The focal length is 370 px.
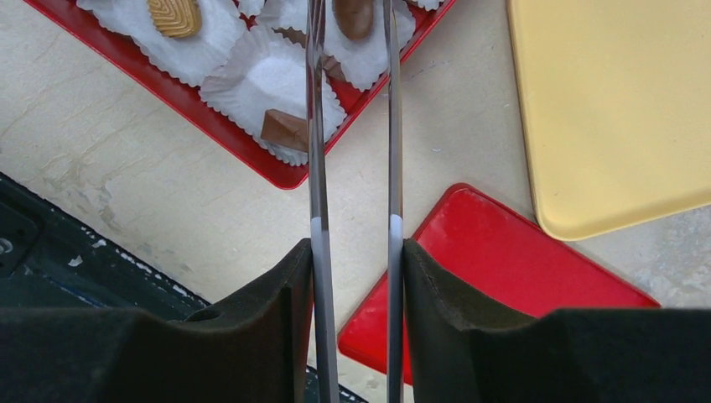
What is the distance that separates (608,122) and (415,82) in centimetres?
14.9

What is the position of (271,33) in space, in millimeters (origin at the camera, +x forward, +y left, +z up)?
(225, 57, 108)

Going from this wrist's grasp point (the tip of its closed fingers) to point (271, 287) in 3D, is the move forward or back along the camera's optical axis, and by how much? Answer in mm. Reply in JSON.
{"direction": "back", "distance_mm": 57}

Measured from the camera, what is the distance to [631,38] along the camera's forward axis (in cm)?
24.6

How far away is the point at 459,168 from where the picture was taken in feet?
0.929

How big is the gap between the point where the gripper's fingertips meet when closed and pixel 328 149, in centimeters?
8.4

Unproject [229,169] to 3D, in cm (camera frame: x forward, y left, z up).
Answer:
(27.9, 10.2, 3.0)

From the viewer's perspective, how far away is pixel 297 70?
0.244m

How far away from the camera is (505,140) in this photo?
0.275 metres

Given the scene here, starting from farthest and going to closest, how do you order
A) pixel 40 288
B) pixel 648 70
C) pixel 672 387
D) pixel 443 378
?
pixel 40 288, pixel 648 70, pixel 443 378, pixel 672 387

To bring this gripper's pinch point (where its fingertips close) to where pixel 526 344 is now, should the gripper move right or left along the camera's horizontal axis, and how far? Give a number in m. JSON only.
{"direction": "right", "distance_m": 0.020}

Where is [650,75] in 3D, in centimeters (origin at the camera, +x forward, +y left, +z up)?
(25.7, -20.5, 9.4)

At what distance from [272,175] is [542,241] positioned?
232 millimetres

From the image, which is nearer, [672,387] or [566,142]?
[672,387]

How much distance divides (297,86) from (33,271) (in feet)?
0.908

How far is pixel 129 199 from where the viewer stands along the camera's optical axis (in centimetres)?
28.6

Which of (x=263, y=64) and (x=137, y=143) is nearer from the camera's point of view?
(x=263, y=64)

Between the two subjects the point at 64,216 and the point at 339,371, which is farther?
the point at 339,371

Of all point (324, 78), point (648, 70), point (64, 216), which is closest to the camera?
point (324, 78)

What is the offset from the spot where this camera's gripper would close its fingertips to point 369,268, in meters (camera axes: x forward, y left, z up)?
(0.170, -0.008, -0.038)

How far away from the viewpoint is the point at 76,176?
0.910 ft

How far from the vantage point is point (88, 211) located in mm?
289

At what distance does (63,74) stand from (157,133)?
0.224ft

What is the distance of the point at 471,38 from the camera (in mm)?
245

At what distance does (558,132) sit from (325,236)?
22.5cm

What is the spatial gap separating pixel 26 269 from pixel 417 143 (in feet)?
1.121

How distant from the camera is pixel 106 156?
0.891ft
